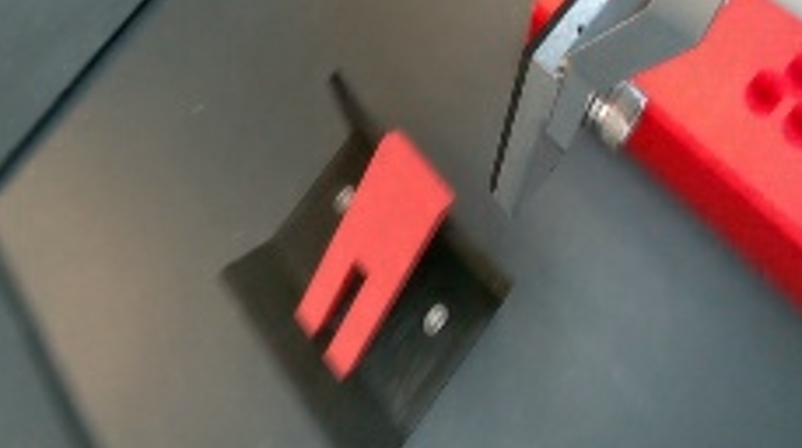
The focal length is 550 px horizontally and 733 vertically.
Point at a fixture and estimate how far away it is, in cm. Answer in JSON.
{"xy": [372, 323], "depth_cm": 28.6}
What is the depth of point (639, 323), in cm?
30.3
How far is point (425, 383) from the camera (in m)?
0.307
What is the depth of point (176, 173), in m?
0.368
